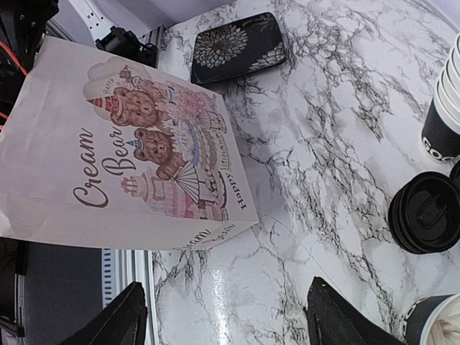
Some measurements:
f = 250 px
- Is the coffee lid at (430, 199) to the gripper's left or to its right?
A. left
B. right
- B
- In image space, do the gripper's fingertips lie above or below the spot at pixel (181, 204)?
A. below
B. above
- A
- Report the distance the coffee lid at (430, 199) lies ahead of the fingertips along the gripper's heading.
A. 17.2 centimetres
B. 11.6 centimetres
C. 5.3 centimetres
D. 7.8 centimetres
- B
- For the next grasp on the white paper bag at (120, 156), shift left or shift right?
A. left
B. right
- A
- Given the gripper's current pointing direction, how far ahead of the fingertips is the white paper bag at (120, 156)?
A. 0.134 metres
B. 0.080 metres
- A
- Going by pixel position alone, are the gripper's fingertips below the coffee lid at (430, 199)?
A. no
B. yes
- B
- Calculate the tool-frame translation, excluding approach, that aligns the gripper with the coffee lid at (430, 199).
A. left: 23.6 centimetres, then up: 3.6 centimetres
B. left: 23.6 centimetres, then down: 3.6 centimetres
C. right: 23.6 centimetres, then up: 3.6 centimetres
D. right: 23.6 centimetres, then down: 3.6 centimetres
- D
